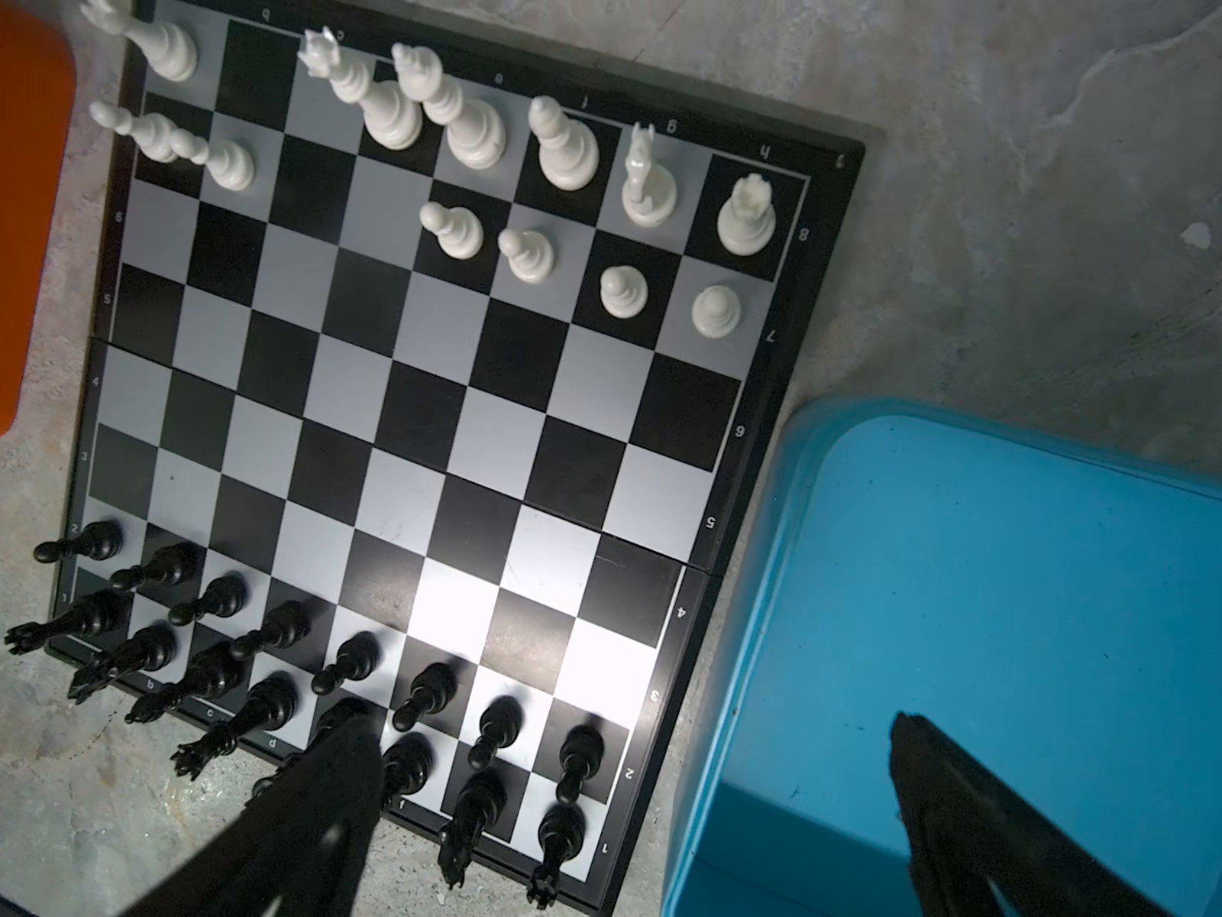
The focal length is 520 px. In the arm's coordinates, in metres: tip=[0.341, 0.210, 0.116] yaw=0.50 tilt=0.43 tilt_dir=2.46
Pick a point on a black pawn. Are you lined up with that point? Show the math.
Black pawn: pixel (100, 539)
Where the gripper would land: (670, 580)
Gap right in the picture ≈ -0.240 m
Gap up in the picture ≈ 0.006 m
Picture right, in the arm's axes = (cos(yaw), sin(yaw)) = (cos(0.50), sin(0.50)) = (0.878, 0.479)
Picture up, in the arm's axes = (-sin(yaw), cos(yaw)) = (-0.479, 0.878)
Move = gap right × picture right + gap up × picture up = -0.240 × (0.878, 0.479) + 0.006 × (-0.479, 0.878) = (-0.214, -0.110) m
Target = tip + move = (0.341, 0.210) + (-0.214, -0.110) = (0.127, 0.100) m
Distance to move = √((-0.214)² + (-0.110)²) = 0.241 m
Lined up (within 0.02 m)? 0.241 ≥ 0.02, so no
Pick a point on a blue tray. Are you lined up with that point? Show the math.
Blue tray: pixel (1011, 584)
Where the gripper would land: (670, 580)
Gap right in the picture ≈ 0.118 m
Gap up in the picture ≈ 0.001 m
Picture right, in the arm's axes = (cos(yaw), sin(yaw)) = (cos(0.50), sin(0.50)) = (0.878, 0.479)
Picture up, in the arm's axes = (-sin(yaw), cos(yaw)) = (-0.479, 0.878)
Move = gap right × picture right + gap up × picture up = 0.118 × (0.878, 0.479) + 0.001 × (-0.479, 0.878) = (0.103, 0.057) m
Target = tip + move = (0.341, 0.210) + (0.103, 0.057) = (0.444, 0.267) m
Distance to move = √(0.103² + 0.057²) = 0.118 m
Lined up (within 0.02 m)? 0.118 ≥ 0.02, so no
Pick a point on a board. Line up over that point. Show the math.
Board: pixel (461, 460)
Where the gripper would land: (670, 580)
Gap right in the picture ≈ -0.079 m
Gap up in the picture ≈ 0.040 m
Picture right, in the arm's axes = (cos(yaw), sin(yaw)) = (cos(0.50), sin(0.50)) = (0.878, 0.479)
Picture up, in the arm's axes = (-sin(yaw), cos(yaw)) = (-0.479, 0.878)
Move = gap right × picture right + gap up × picture up = -0.079 × (0.878, 0.479) + 0.040 × (-0.479, 0.878) = (-0.089, -0.003) m
Target = tip + move = (0.341, 0.210) + (-0.089, -0.003) = (0.252, 0.207) m
Distance to move = √((-0.089)² + (-0.003)²) = 0.089 m
Already lined up (within 0.02 m)? 0.089 ≥ 0.02, so no
